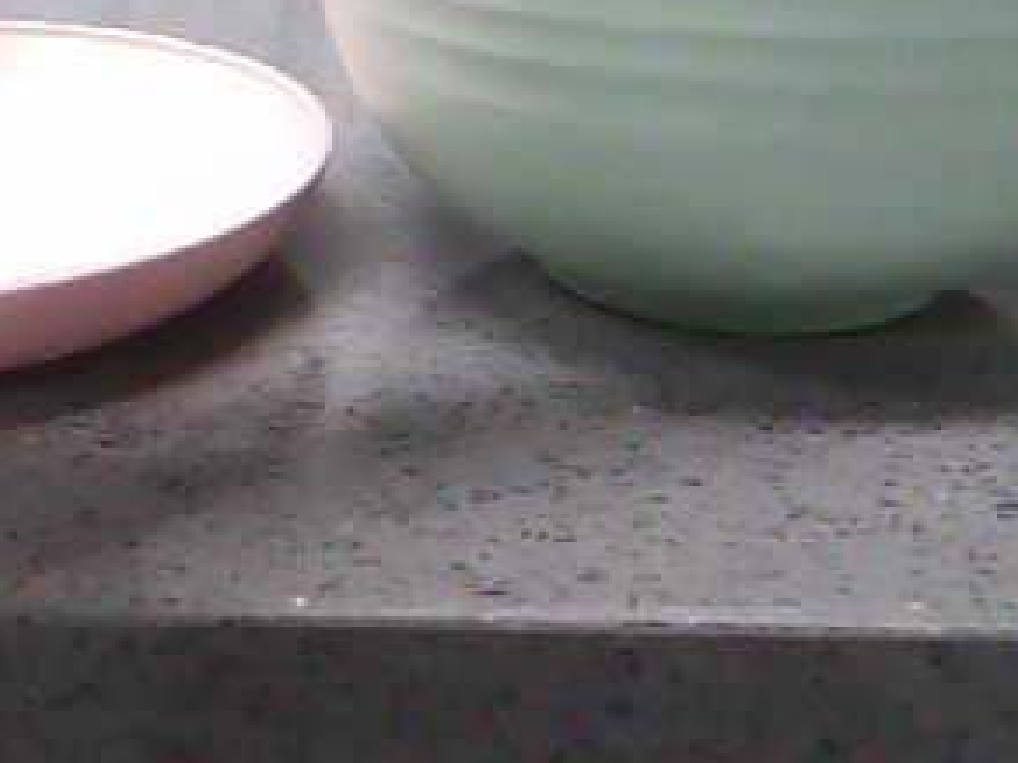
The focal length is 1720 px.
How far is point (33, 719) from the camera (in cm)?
25.8
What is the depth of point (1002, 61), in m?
0.267
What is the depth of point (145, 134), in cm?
44.1
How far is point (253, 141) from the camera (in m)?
0.415
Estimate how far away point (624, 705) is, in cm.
25.5
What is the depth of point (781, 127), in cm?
27.4
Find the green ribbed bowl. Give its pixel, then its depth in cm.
(718, 36), 26.7 cm
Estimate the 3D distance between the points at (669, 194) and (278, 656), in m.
0.103
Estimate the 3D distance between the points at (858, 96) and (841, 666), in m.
0.088
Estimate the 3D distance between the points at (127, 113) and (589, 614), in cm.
23.8
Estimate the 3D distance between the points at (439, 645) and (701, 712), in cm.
4.1
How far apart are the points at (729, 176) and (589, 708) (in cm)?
9.0
